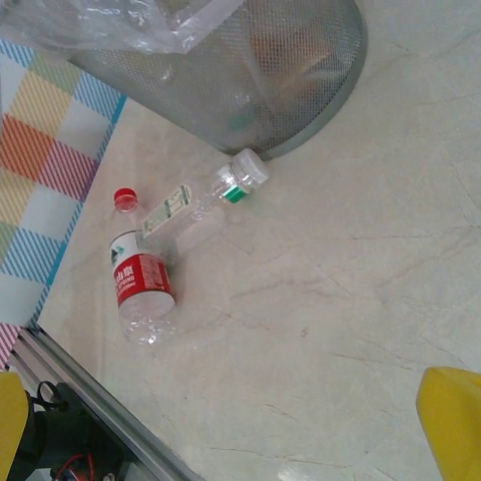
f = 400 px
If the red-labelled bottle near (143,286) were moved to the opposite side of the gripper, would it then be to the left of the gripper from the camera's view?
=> no
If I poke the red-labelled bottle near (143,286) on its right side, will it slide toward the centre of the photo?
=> no
